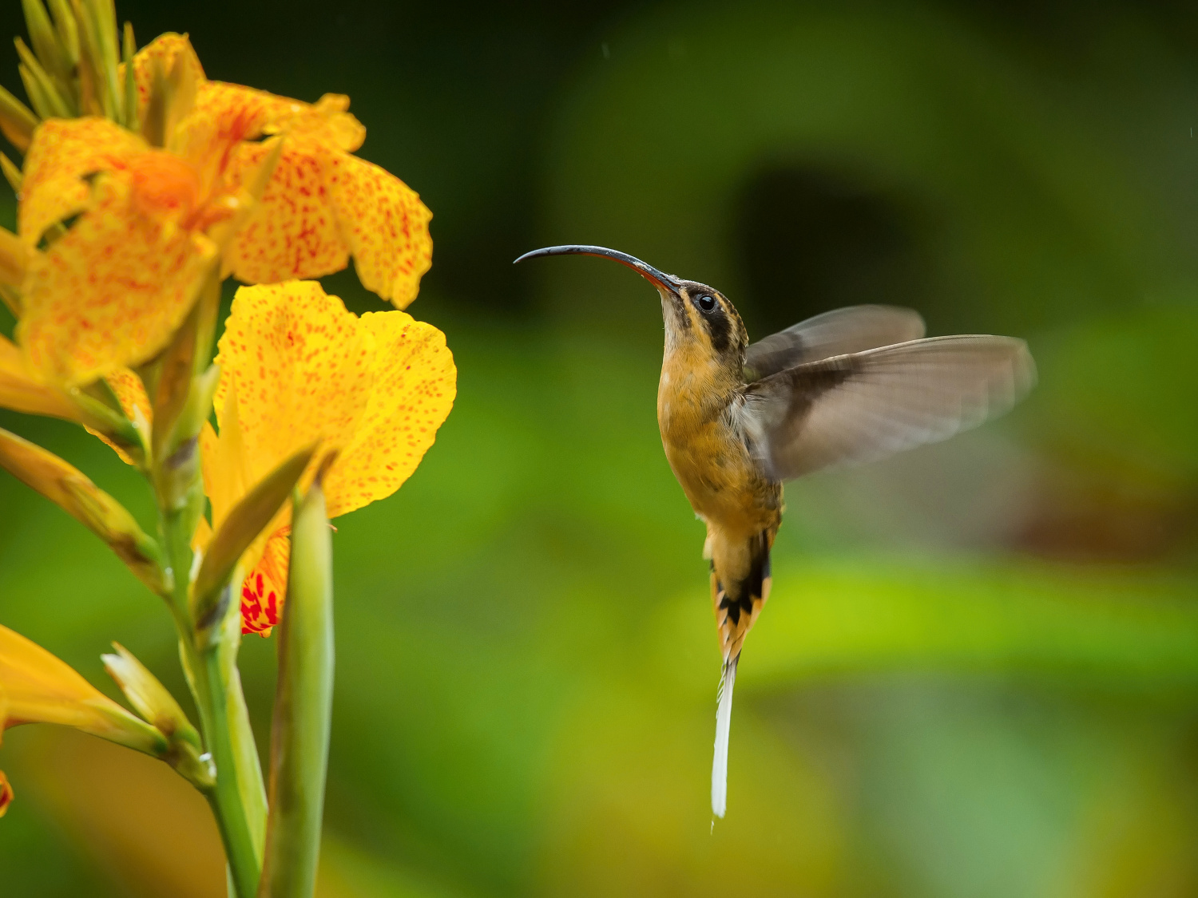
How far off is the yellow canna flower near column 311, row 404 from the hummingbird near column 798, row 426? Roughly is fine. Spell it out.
fourteen centimetres
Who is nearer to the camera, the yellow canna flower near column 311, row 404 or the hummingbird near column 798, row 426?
the yellow canna flower
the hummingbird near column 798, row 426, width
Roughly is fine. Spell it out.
eight centimetres
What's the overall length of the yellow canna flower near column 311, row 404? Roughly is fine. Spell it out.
six centimetres
